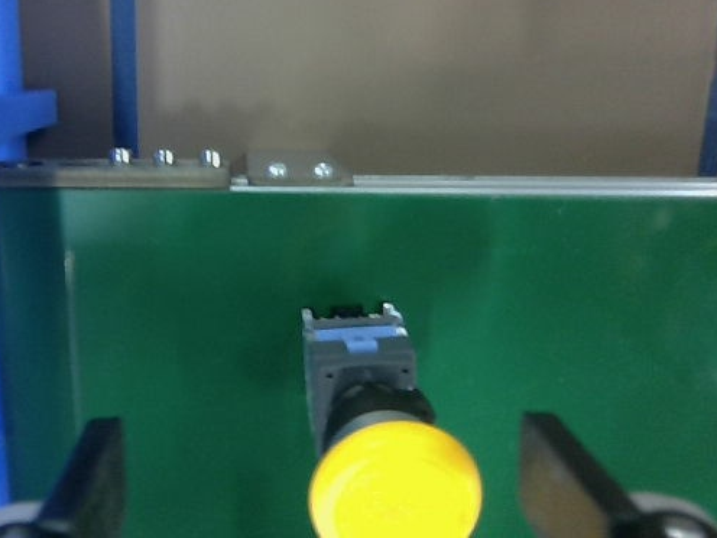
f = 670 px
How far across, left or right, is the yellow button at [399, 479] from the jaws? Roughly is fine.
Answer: 0.02 m to the right
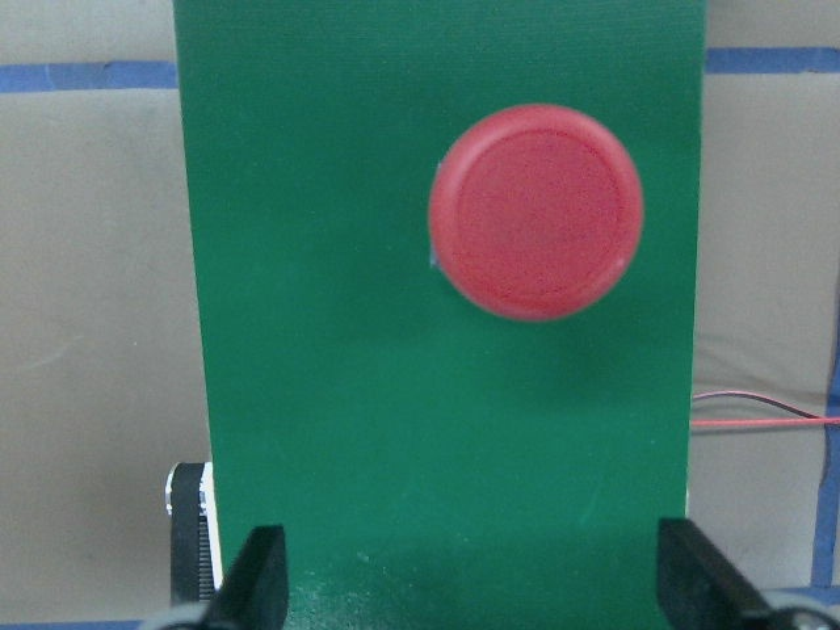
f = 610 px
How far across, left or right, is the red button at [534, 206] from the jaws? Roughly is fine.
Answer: 0.02 m to the right
